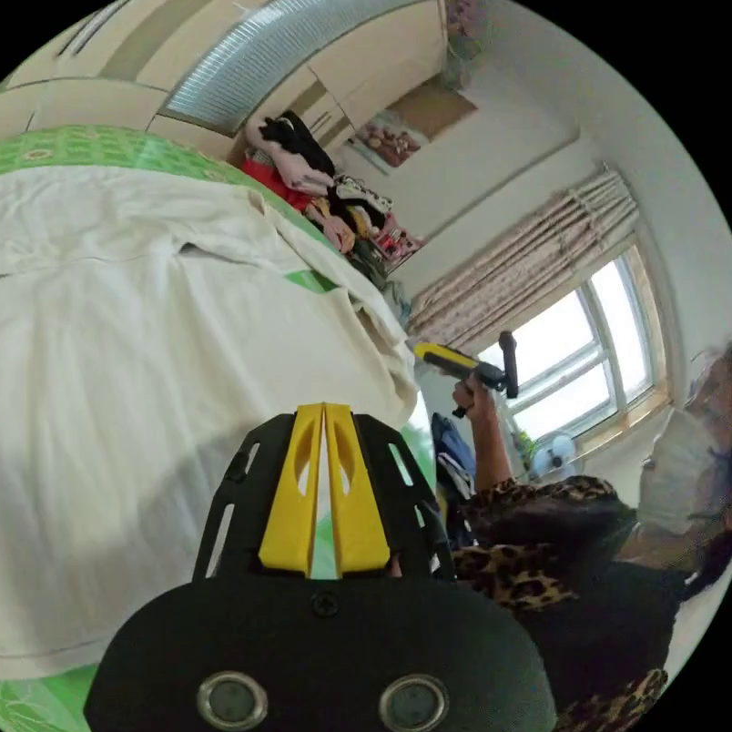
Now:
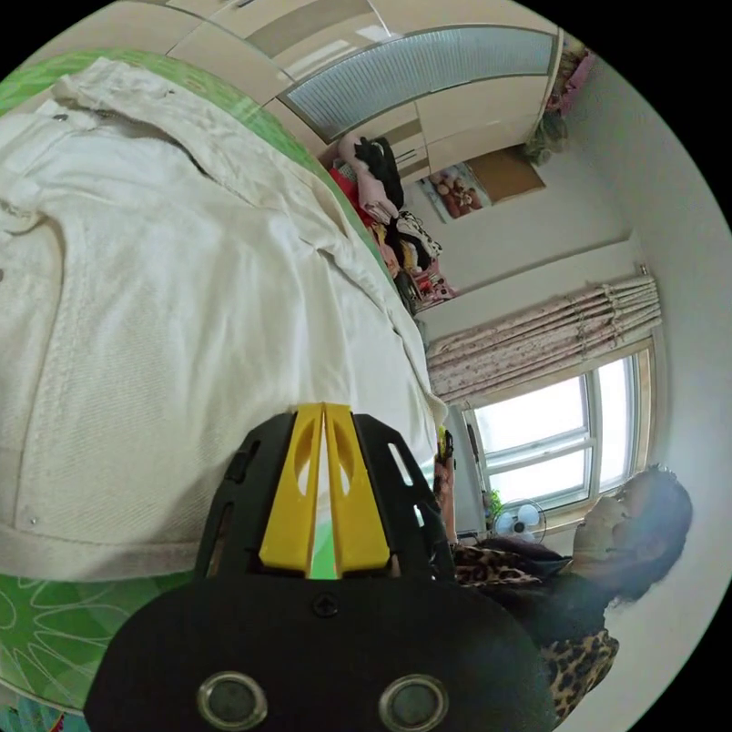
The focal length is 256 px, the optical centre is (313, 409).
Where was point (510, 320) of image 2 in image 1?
[486, 252]
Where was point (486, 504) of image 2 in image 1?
[518, 445]
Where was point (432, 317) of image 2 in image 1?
[406, 273]
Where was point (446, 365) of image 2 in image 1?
[434, 318]
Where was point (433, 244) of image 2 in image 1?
[382, 199]
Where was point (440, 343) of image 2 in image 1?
[422, 298]
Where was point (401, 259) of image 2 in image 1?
[354, 226]
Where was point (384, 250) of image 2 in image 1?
[333, 222]
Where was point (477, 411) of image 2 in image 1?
[482, 355]
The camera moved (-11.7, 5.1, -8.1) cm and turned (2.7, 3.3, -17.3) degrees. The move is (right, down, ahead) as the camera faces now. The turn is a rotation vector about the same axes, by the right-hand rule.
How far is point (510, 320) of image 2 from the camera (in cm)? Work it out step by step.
Same point in image 1: (486, 252)
Lens distortion: too large to triangulate
Estimated depth ≈ 178.2 cm
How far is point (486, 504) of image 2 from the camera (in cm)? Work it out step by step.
Same point in image 1: (518, 445)
Lens distortion: too large to triangulate
Estimated depth ≈ 263.1 cm
